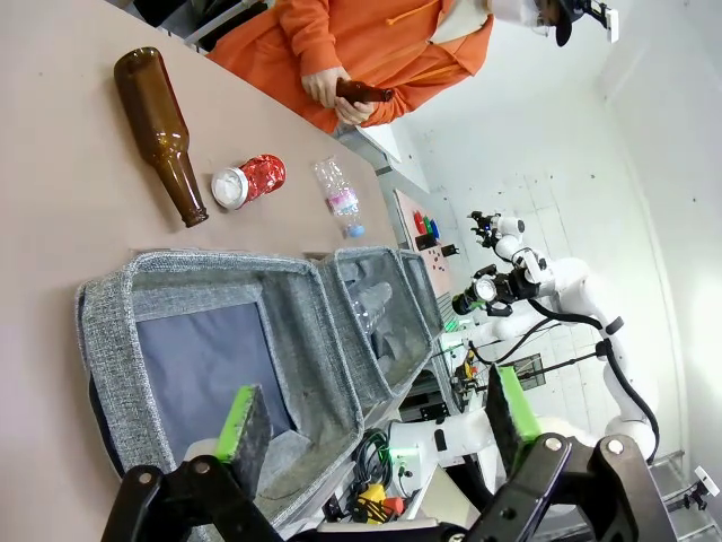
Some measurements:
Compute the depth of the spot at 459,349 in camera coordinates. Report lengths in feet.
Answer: 7.2
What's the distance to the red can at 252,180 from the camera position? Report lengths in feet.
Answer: 1.6
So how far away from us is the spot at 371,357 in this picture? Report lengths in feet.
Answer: 1.7
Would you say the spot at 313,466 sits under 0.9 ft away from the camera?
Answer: no
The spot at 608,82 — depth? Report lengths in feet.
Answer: 8.9
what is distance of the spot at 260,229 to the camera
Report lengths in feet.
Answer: 1.8
